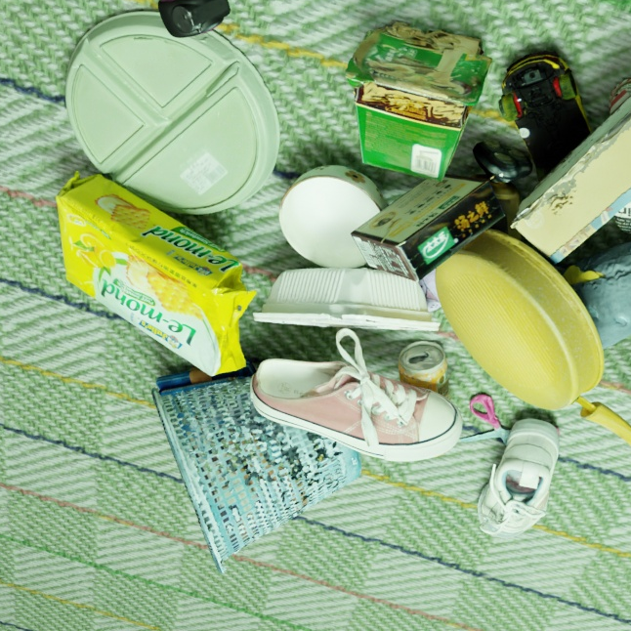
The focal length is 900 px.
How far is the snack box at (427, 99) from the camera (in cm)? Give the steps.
Edge pixels: (426, 30), (396, 171)
True size ≈ 13.3 cm
Size in pixels = √((426 − 396)² + (171 − 30)²) = 144 px
Distance = focal length × true size / size in pixels = 900 × 13.3 / 144 = 83.1 cm
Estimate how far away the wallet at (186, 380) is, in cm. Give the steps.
Edge pixels: (157, 386), (258, 360)
True size ≈ 13.6 cm
Size in pixels = √((258 − 157)² + (386 − 360)²) = 104 px
Distance = focal length × true size / size in pixels = 900 × 13.6 / 104 = 117.7 cm
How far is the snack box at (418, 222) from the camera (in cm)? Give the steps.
Edge pixels: (371, 266), (489, 181)
True size ≈ 13.7 cm
Size in pixels = √((489 − 371)² + (266 − 181)²) = 145 px
Distance = focal length × true size / size in pixels = 900 × 13.7 / 145 = 85.0 cm
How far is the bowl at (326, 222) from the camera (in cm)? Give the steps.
Edge pixels: (280, 207), (384, 206)
True size ≈ 10.9 cm
Size in pixels = √((384 − 280)² + (207 − 206)²) = 104 px
Distance = focal length × true size / size in pixels = 900 × 10.9 / 104 = 94.3 cm
